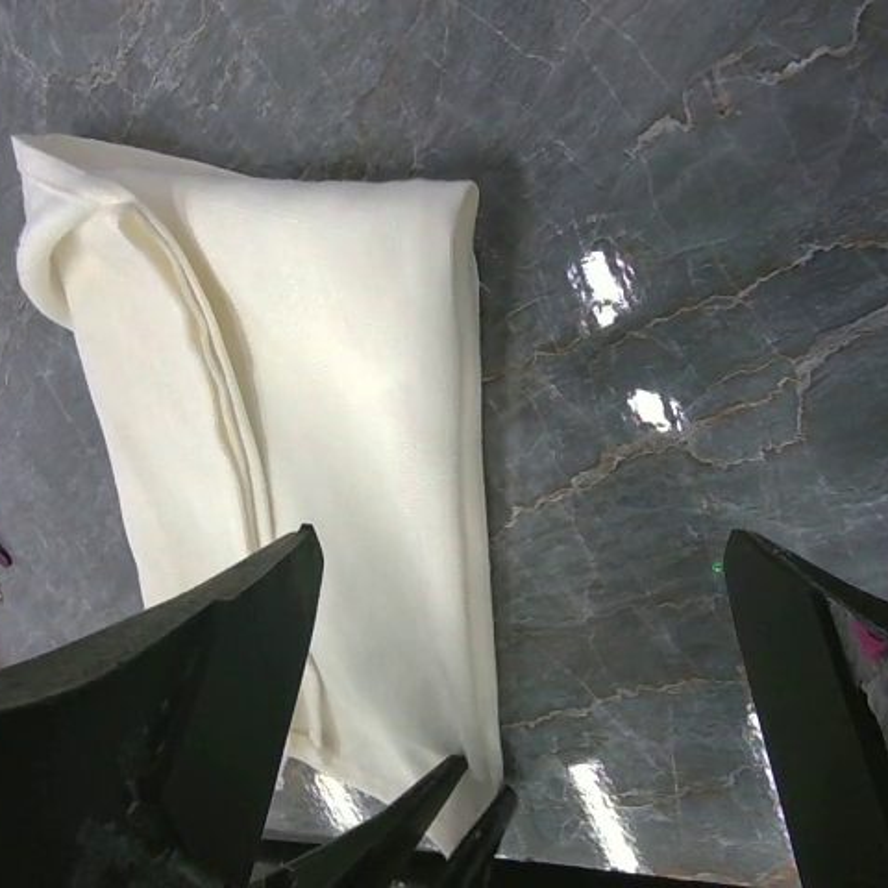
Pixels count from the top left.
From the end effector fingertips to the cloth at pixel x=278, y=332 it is 5 inches.
